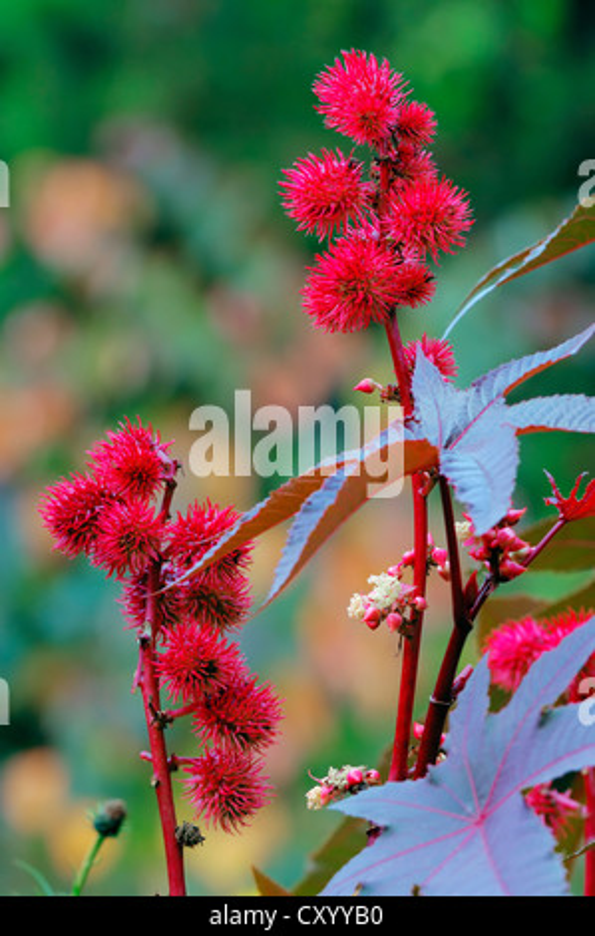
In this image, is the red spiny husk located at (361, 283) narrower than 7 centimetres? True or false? true
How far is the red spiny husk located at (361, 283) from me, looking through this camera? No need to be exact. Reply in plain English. The camera is 51 centimetres from the red spiny husk located at (361, 283).
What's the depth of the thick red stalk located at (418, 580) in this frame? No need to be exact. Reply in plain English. I'd estimate 49 centimetres.
